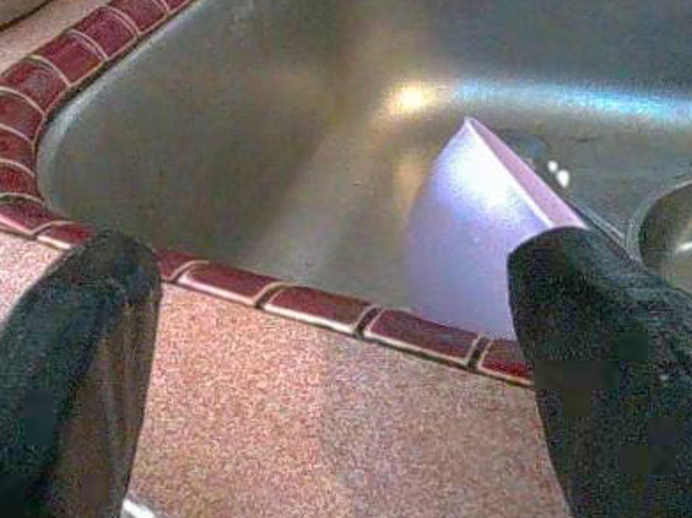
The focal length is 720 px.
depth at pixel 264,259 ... 0.34 metres
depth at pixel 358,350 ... 0.12 metres
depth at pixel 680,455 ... 0.07 metres
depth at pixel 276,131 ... 0.35 metres
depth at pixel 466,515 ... 0.10 metres
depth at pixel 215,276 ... 0.14 metres
